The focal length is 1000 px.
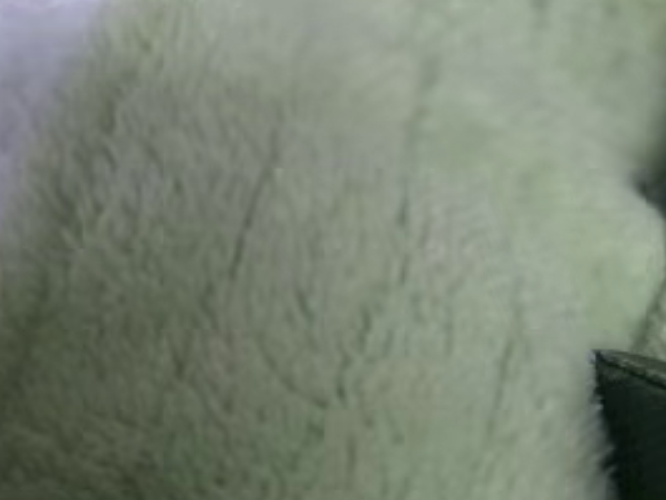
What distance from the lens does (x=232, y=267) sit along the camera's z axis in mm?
93

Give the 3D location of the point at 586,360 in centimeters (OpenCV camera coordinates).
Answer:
(2.4, 1.1, 10.2)

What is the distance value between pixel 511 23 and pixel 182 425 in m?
0.063

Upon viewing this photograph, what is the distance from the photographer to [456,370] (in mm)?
96

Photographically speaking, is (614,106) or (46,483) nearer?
(46,483)

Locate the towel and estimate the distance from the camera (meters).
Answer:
(317,315), 0.093 meters

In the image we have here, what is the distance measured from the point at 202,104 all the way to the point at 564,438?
0.048 metres

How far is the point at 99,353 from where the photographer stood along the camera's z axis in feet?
0.295

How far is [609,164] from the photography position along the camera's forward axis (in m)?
0.117

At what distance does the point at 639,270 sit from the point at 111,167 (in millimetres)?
57

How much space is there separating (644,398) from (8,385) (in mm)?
57

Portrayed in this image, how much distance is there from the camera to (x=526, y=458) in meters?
0.094

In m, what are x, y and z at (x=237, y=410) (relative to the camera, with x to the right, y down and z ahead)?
(-0.009, 0.015, 0.089)

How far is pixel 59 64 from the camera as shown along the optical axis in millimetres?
99

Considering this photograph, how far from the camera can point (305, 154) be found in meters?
0.101

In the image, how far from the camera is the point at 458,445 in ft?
0.304
